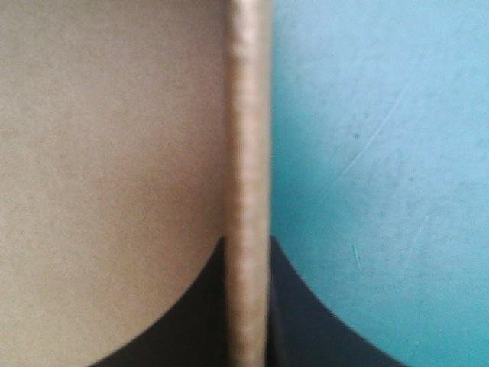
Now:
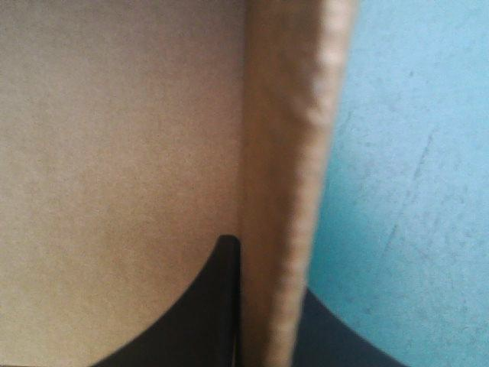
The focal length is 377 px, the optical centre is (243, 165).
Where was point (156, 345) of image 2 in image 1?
on the gripper
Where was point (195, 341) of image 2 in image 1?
on the gripper
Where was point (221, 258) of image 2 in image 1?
on the gripper
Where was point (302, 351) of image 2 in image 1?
on the gripper
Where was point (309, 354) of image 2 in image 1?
on the gripper
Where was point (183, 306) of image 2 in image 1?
on the gripper
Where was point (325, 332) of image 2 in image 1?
on the gripper
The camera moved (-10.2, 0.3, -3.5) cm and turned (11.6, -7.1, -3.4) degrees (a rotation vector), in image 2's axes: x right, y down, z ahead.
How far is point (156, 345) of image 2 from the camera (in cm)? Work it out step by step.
In image 1: it moves with the camera, so can't triangulate
Estimated depth ~ 6.5 cm
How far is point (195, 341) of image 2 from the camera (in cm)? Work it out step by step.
In image 1: it moves with the camera, so can't triangulate
Estimated depth ~ 6.6 cm
